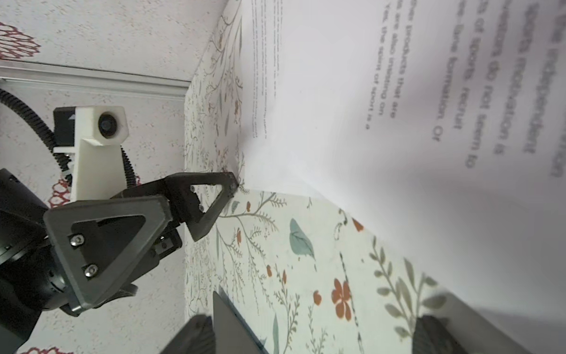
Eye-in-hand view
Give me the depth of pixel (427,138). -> Roughly 93 mm.
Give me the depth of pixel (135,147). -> Roughly 750 mm.
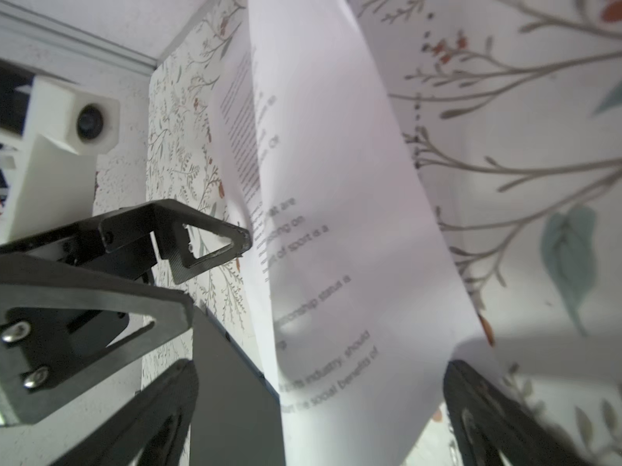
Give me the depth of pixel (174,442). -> Roughly 85 mm.
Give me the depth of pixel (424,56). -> Roughly 102 mm.
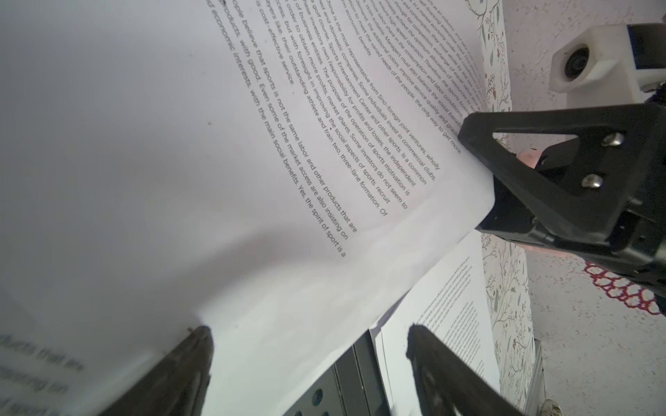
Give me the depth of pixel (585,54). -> Roughly 155 mm.
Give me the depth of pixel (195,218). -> Roughly 95 mm.
